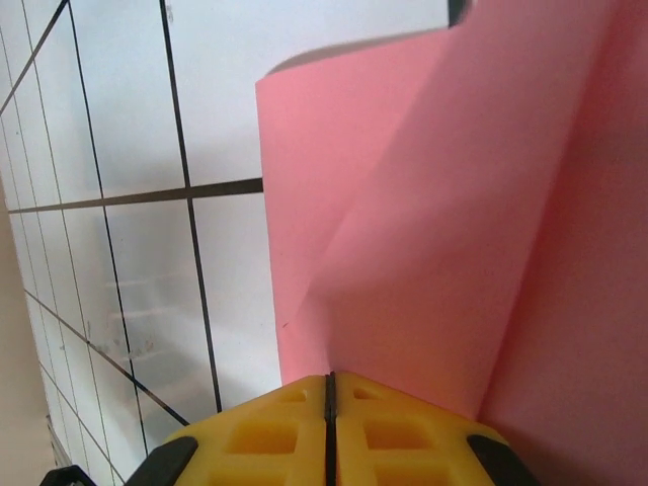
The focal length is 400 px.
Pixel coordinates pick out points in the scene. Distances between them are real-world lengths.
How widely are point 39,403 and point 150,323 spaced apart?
52.6 centimetres

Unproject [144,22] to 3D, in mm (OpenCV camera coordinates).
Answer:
(-63, -79, 139)

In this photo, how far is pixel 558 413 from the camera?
6.2 cm

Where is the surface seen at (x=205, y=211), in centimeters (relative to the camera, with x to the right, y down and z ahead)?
(-3.9, -1.2, 13.0)

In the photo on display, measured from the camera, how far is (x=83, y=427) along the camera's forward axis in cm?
37.1

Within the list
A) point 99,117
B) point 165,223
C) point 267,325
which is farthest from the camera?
point 99,117

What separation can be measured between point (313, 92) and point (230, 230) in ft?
0.170

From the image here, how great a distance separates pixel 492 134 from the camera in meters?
0.061

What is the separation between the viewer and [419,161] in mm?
70

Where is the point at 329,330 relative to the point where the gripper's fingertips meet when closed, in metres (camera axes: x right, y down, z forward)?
(-0.001, -0.015, 0.002)

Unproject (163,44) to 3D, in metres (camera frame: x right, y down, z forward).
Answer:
(-0.053, -0.067, 0.131)

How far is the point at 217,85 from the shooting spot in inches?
4.42

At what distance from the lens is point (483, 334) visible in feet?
0.224

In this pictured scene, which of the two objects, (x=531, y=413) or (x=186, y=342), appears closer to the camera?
(x=531, y=413)

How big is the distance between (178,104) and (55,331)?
1.193ft

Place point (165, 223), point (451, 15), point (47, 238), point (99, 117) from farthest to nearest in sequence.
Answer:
point (47, 238) → point (99, 117) → point (165, 223) → point (451, 15)

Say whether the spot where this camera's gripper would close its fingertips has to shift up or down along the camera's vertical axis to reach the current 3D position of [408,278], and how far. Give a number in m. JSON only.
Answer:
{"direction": "up", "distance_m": 0.028}

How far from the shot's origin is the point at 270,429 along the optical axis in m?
0.070

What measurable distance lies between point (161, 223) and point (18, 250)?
45.7 cm

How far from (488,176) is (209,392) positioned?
0.432 ft

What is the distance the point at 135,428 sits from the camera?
239 millimetres

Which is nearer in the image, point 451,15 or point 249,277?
point 451,15

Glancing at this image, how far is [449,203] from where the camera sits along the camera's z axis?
68 mm

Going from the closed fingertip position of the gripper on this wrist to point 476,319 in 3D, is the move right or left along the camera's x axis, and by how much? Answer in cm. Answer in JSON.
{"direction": "right", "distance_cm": 2.4}

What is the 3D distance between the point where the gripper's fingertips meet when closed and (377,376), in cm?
1.3

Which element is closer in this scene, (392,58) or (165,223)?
(392,58)
